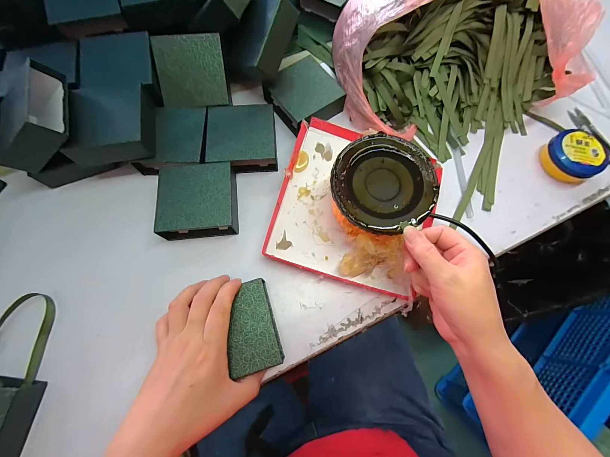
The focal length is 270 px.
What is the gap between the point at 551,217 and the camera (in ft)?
1.23

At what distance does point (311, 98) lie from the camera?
38.6cm

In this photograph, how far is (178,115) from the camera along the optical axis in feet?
1.23

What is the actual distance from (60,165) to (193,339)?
281 mm

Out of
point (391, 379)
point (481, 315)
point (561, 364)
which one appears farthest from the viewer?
point (561, 364)

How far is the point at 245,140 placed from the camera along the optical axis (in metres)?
0.36

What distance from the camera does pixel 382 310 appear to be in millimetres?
332

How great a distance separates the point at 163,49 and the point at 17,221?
0.32 meters

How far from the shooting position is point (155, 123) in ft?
1.20

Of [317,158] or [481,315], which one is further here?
[317,158]

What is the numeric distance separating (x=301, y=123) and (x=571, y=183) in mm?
399

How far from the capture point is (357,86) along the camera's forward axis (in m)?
0.38

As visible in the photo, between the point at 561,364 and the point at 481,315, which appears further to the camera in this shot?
the point at 561,364

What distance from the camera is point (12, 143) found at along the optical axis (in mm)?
290

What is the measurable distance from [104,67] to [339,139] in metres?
0.33

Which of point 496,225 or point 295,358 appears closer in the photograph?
point 295,358

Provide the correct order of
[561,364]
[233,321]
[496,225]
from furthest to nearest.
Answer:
[561,364] > [496,225] > [233,321]

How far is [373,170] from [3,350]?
0.47 m

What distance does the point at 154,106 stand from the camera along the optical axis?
373mm

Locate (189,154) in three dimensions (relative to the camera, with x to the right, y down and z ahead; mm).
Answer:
(-152, -98, 354)

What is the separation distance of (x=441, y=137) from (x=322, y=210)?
0.723 feet

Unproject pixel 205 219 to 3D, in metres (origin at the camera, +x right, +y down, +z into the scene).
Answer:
(-0.121, -0.011, 0.325)

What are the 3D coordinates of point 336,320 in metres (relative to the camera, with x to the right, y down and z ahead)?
(0.039, 0.112, 0.328)
